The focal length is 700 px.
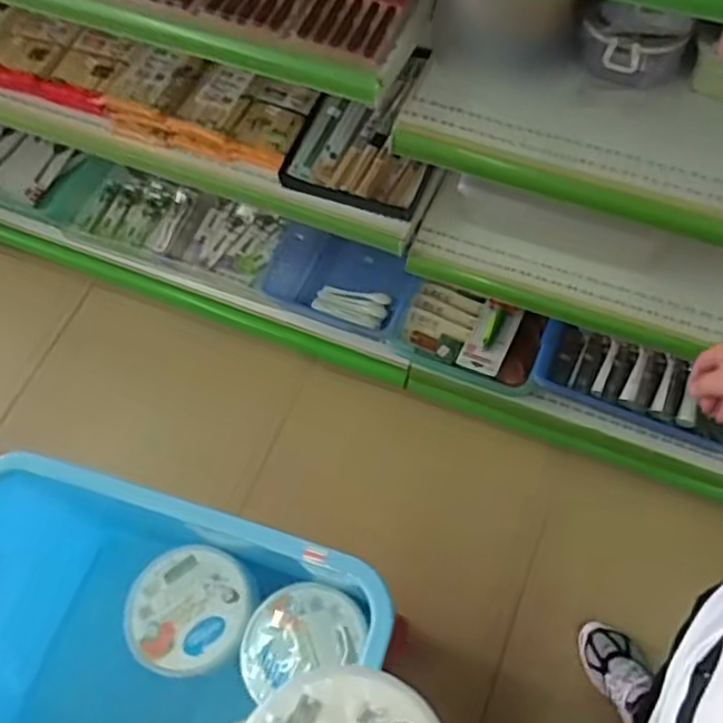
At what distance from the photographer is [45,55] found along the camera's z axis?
4.012ft

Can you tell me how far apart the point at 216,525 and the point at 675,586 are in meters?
0.956

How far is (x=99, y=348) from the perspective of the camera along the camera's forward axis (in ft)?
5.318

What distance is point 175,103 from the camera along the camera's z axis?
117.4 centimetres

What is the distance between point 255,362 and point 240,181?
62.1 centimetres

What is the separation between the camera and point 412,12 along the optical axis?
2.696ft

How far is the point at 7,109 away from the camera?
1254 mm

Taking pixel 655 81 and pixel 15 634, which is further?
pixel 15 634

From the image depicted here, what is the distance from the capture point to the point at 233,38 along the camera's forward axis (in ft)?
2.729

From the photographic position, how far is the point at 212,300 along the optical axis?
154.6 cm

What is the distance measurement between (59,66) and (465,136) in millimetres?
773

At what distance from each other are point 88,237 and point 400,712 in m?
1.352

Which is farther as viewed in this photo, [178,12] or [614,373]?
[614,373]

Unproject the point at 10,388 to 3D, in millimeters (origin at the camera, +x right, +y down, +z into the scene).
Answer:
(-796, 59, 1719)

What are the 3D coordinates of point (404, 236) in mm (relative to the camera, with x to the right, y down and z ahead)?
(75, -196, 1094)

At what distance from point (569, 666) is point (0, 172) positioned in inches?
62.39

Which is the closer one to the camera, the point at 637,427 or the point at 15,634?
the point at 15,634

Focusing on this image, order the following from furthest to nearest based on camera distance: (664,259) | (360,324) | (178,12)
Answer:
(360,324) → (664,259) → (178,12)

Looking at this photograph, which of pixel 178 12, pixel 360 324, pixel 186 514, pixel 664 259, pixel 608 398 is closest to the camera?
pixel 186 514

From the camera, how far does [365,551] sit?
1.643 metres

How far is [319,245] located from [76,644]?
0.846 meters

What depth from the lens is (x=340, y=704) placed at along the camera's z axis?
1.565ft

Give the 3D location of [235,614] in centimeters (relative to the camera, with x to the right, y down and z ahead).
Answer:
(-14.2, 29.7, 85.3)
